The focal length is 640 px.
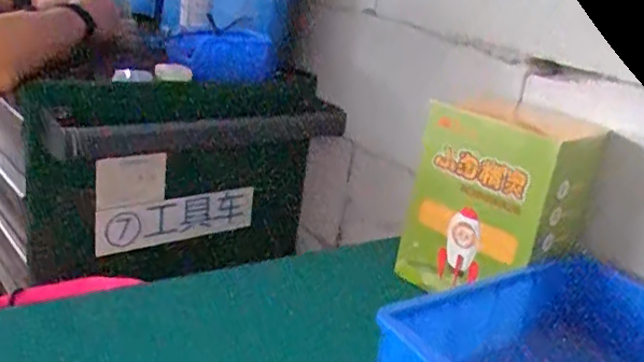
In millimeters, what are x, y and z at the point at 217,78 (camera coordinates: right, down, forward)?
(-149, -146, 903)

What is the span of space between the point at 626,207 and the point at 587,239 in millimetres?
52

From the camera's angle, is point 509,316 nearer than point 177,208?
Yes

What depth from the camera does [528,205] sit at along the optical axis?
614 millimetres

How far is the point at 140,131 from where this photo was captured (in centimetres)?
85.2

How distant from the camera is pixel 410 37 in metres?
1.102

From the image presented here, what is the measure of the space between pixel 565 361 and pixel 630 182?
190 millimetres

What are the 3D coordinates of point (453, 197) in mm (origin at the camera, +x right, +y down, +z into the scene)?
(142, 18, 689)

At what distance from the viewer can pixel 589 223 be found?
0.640 m

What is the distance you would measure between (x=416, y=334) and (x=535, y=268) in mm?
148

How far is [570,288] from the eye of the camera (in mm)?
631

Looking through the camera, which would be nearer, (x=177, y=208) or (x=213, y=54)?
(x=213, y=54)

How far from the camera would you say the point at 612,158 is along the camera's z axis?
642mm

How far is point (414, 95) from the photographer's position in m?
1.218

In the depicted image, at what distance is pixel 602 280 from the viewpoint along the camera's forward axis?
2.092 feet

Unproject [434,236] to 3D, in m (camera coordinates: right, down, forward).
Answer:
(0.127, 0.062, 0.719)

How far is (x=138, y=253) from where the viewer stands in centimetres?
99.2

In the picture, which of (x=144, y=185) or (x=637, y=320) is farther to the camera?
(x=144, y=185)

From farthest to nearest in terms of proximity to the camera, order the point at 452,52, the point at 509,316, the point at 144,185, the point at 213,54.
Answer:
the point at 452,52, the point at 144,185, the point at 213,54, the point at 509,316

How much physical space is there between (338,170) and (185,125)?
34.0cm

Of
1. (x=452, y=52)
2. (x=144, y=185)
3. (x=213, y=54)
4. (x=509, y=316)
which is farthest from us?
(x=452, y=52)

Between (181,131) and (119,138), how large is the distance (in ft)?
0.380

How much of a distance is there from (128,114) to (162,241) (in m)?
0.270
